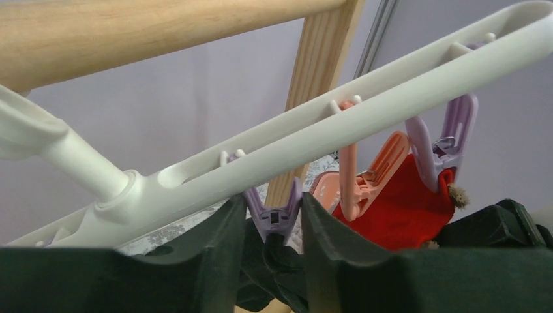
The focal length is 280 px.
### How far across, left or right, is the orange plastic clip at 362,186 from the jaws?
52 mm right

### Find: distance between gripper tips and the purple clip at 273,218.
13 mm

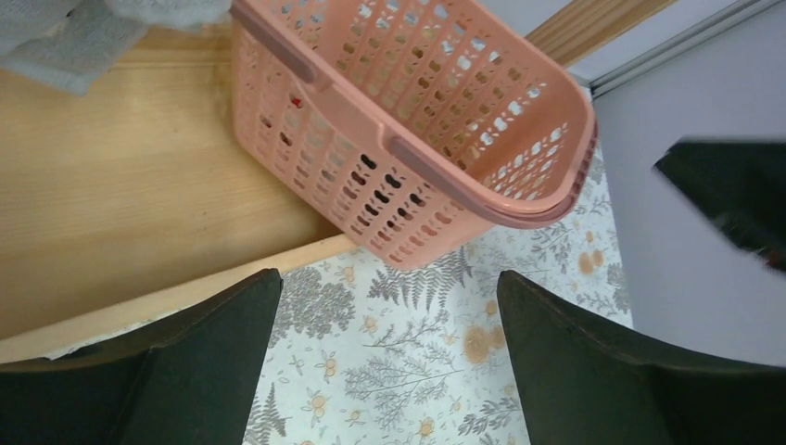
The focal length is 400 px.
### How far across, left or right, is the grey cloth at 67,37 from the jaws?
176 mm left

